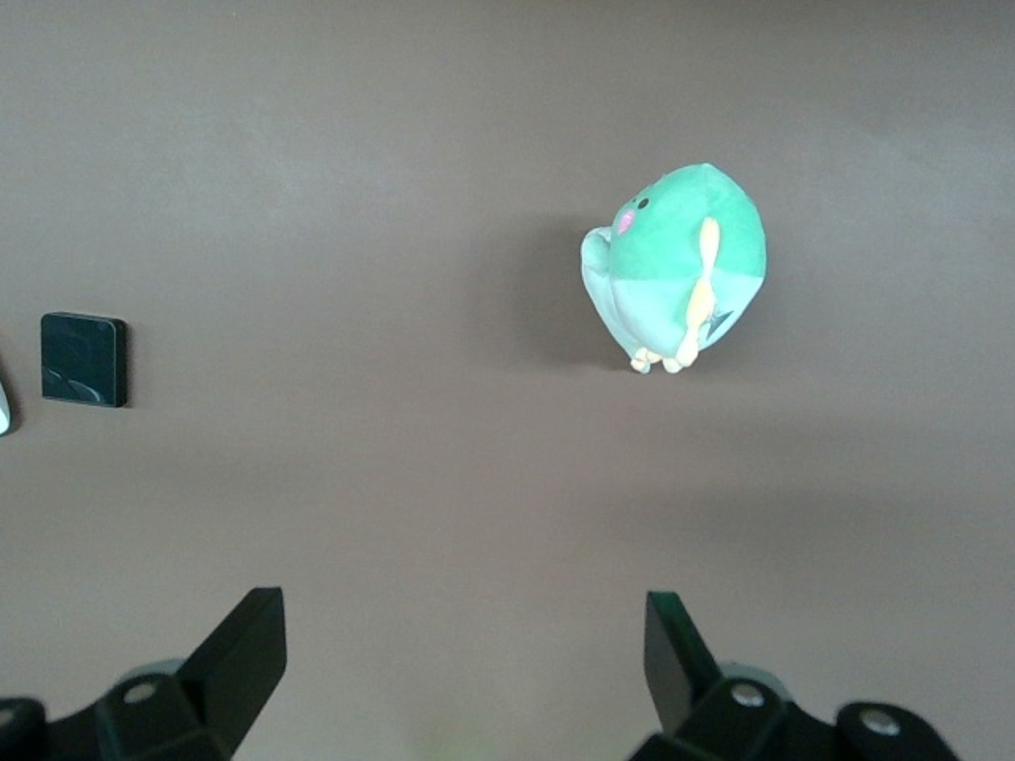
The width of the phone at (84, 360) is 3 inches.
